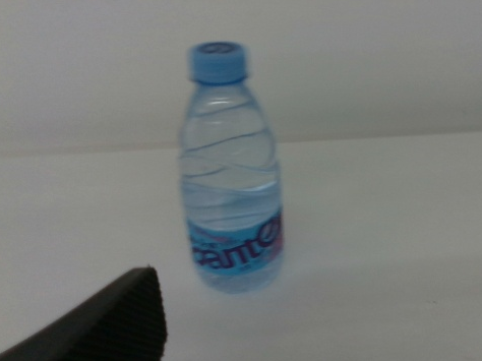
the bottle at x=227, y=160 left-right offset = 5.5 centimeters to the left.
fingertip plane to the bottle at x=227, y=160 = 14.4 centimeters.
